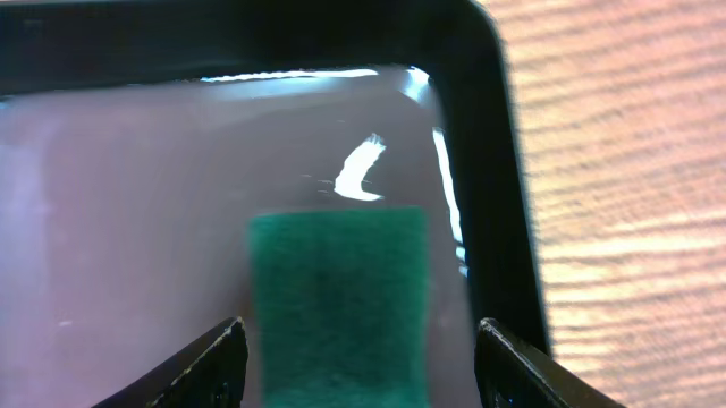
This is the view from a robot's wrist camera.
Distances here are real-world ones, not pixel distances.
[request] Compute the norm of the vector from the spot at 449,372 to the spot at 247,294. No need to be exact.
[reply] Approximately 0.08 metres.
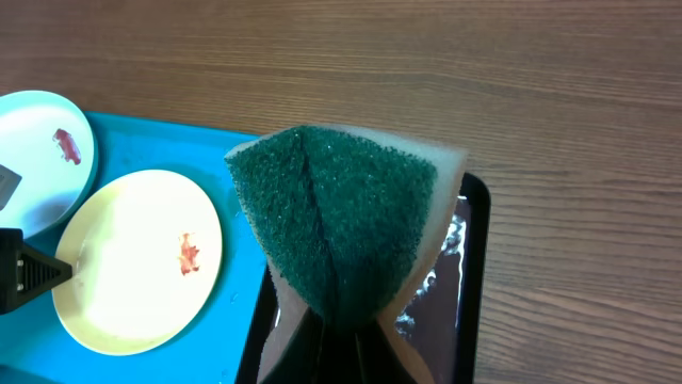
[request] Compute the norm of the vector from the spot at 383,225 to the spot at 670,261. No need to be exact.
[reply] Approximately 0.36 metres.
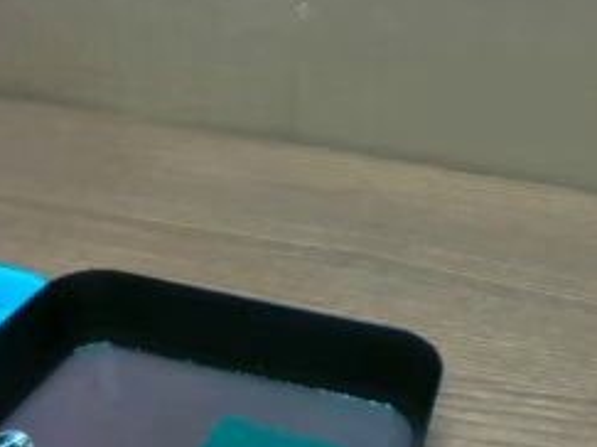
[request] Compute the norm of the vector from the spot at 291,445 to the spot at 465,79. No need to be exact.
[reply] Approximately 0.36 metres.
